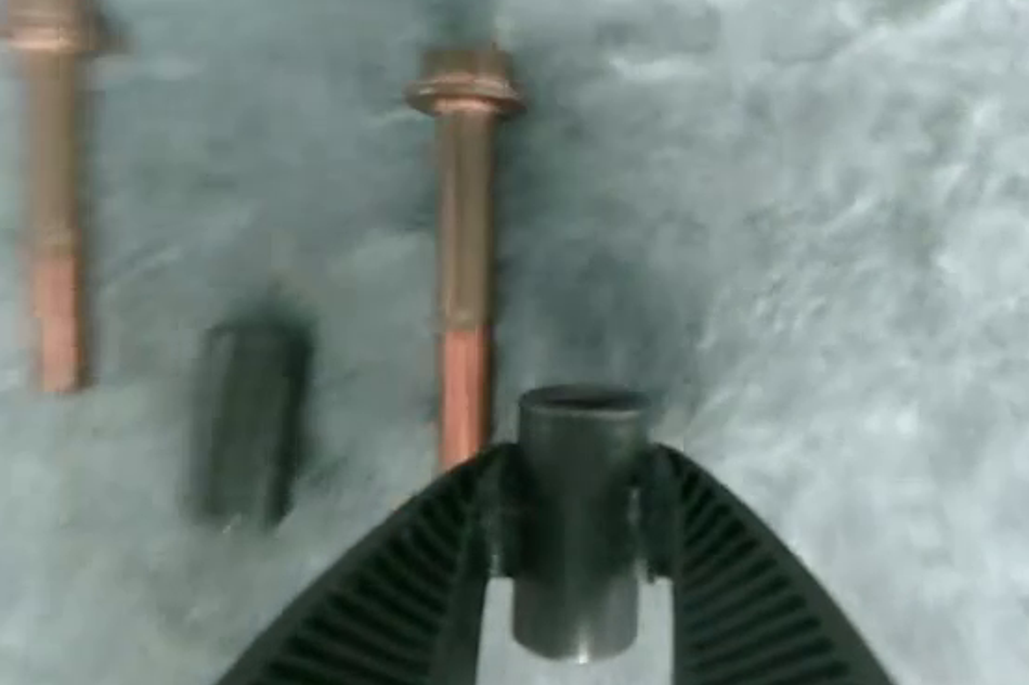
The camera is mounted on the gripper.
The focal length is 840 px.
<question>which is nearer, the long copper-coloured hex-head bolt at pixel (463, 244) or the short black cylindrical sleeve at pixel (578, 513)</question>
<answer>the short black cylindrical sleeve</answer>
<question>How long is the loose black sleeve at pixel (253, 420), measured along its longest visible side? Round it.</question>
<answer>4 cm</answer>
